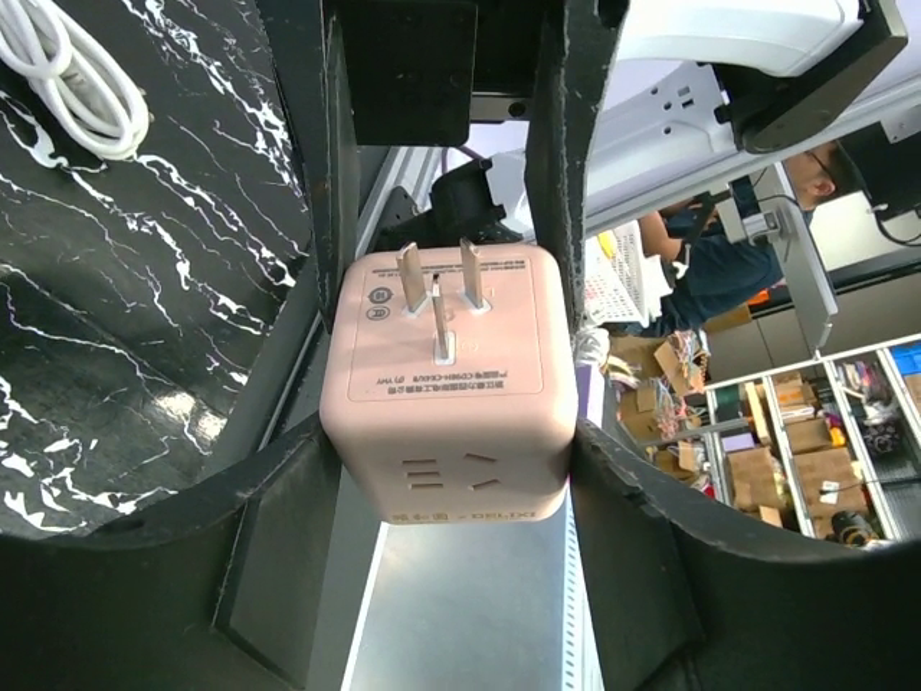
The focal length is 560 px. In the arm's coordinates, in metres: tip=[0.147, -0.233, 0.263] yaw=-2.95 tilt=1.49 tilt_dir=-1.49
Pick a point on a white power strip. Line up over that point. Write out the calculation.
White power strip: at (88, 92)
Spot straight below the gripper: (38, 546)
Gap right in the image: about -0.079 m, ignoring height (the point only appears right of the landing spot because of the viewpoint)
Gap up in the image: about 0.244 m
Image right, in the arm's axes = (cos(yaw), sin(yaw)) = (cos(-2.95), sin(-2.95)) = (-0.982, -0.190)
Image up, in the arm's axes = (-sin(yaw), cos(yaw)) = (0.190, -0.982)
Move = gap right * image right + gap up * image up = -0.079 * (-0.982, -0.190) + 0.244 * (0.190, -0.982) = (0.124, -0.225) m
Target = tip + move = (0.147, -0.233) + (0.124, -0.225) = (0.271, -0.458) m
Distance to move = sqrt(0.124^2 + (-0.225)^2) = 0.257 m
Lined up before moving (within 0.02 m)? 0.257 >= 0.02, so no
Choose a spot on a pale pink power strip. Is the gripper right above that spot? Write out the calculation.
Pale pink power strip: at (449, 403)
Spot straight below the gripper: (38, 546)
Gap right in the image: about -0.025 m, ignoring height (the point only appears right of the landing spot because of the viewpoint)
Gap up in the image: about -0.010 m, ignoring height (the point only appears above the landing spot because of the viewpoint)
Image right, in the arm's axes = (cos(yaw), sin(yaw)) = (cos(-2.95), sin(-2.95)) = (-0.982, -0.190)
Image up, in the arm's axes = (-sin(yaw), cos(yaw)) = (0.190, -0.982)
Move = gap right * image right + gap up * image up = -0.025 * (-0.982, -0.190) + (-0.010) * (0.190, -0.982) = (0.023, 0.015) m
Target = tip + move = (0.147, -0.233) + (0.023, 0.015) = (0.170, -0.218) m
Distance to move = sqrt(0.023^2 + 0.015^2) = 0.027 m
Lined up (within 0.02 m)? 0.027 >= 0.02, so no
